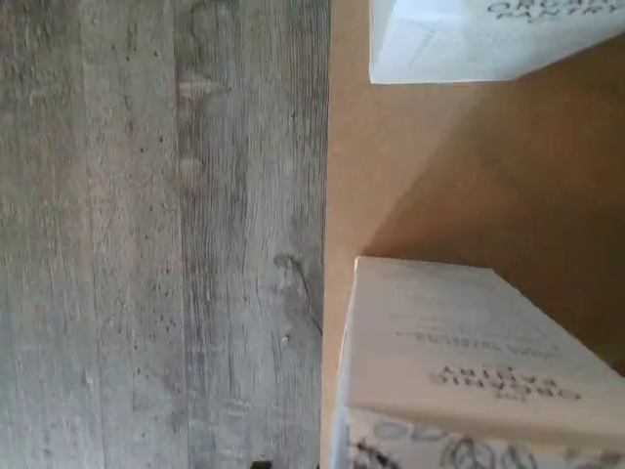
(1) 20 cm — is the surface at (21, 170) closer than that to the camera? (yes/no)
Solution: No.
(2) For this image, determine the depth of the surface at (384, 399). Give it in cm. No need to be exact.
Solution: 11 cm.
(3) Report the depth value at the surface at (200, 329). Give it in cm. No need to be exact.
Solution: 37 cm.
